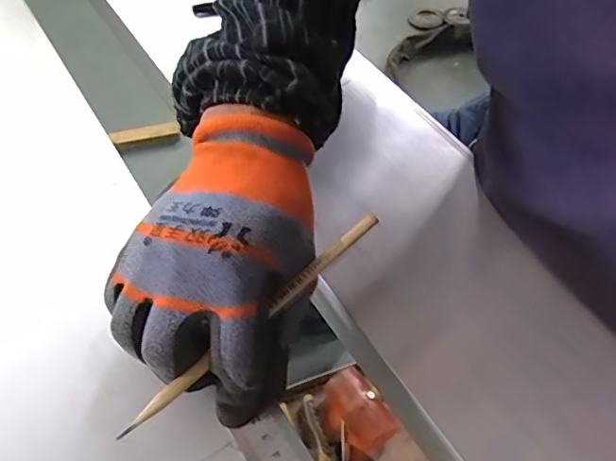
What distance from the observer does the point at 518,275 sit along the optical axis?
1.087 ft

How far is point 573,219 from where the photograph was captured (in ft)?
0.94

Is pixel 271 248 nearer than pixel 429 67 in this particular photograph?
Yes

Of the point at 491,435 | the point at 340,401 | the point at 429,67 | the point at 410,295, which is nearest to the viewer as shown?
the point at 491,435

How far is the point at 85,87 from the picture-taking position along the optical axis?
106.2 centimetres

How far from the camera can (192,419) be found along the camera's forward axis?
28.8cm

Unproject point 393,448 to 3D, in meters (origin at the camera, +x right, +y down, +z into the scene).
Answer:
(0.118, 0.300, 0.754)

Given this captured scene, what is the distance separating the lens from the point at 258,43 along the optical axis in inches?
12.36

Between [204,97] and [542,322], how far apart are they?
240 mm

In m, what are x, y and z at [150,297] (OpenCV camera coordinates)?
(-0.075, 0.032, 0.262)

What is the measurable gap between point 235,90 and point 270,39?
35 mm

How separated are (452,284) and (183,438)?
0.18 metres

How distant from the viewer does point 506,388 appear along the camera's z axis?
30.8cm

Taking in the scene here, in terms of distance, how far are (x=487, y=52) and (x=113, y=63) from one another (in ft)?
3.17

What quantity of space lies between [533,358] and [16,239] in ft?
1.92

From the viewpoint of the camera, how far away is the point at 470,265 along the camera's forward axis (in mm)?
345

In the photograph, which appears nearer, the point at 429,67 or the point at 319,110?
the point at 319,110

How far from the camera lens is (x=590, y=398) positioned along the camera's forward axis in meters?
0.30

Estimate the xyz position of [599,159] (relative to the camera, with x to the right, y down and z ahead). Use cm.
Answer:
(13.2, -3.2, 24.8)

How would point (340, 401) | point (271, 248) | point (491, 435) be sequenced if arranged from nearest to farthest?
point (271, 248)
point (491, 435)
point (340, 401)

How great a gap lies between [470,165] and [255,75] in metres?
0.17

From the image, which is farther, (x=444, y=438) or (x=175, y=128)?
(x=175, y=128)

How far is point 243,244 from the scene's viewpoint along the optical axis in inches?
9.98
